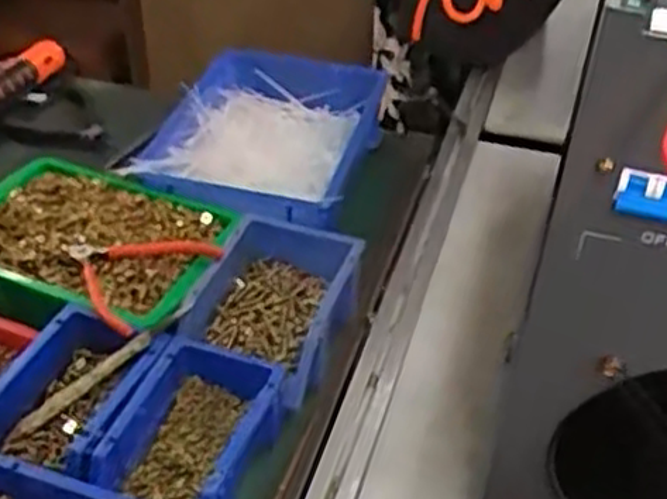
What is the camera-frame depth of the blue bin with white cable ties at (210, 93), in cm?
98.9
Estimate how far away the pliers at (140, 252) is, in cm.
80.5
